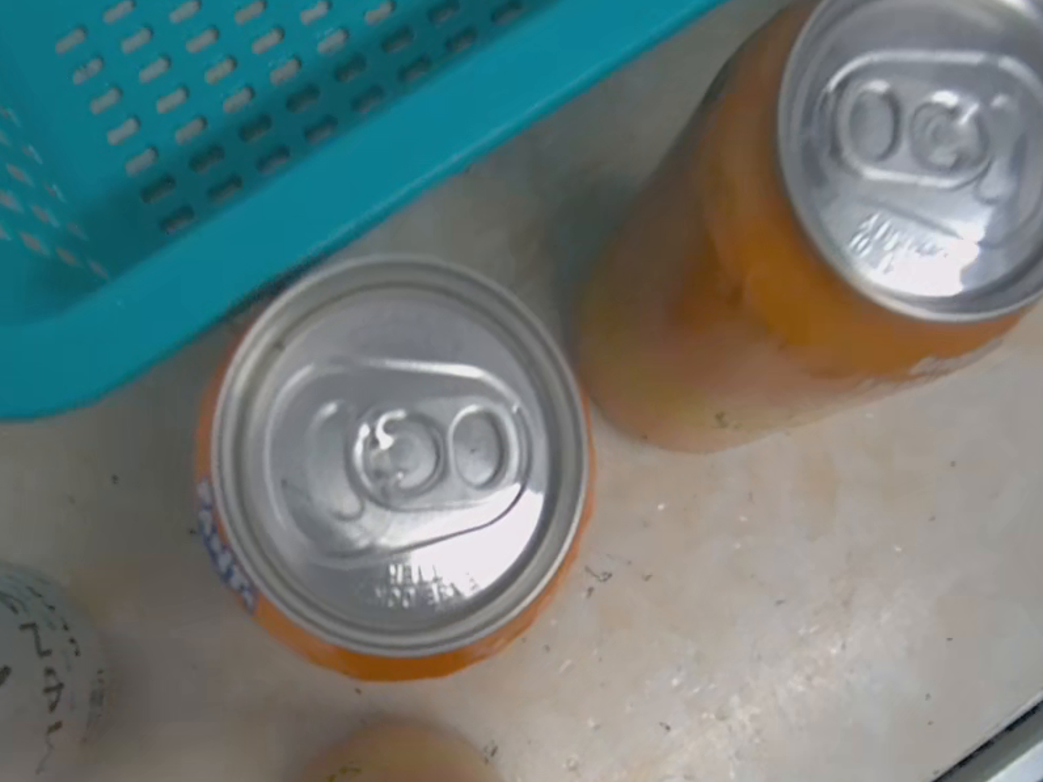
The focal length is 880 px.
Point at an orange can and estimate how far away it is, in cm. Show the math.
Location: (875, 194)
Opposite edges: (742, 47), (925, 377)
Size in the image = sqrt((925 - 742)^2 + (377 - 47)^2) = 377 px
True size ≈ 5.6 cm
Depth = focal length * true size / size in the image = 880 * 5.6 / 377 = 13.1 cm
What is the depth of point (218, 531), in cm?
12.3
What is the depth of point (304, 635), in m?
0.123
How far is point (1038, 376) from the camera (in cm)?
25.1
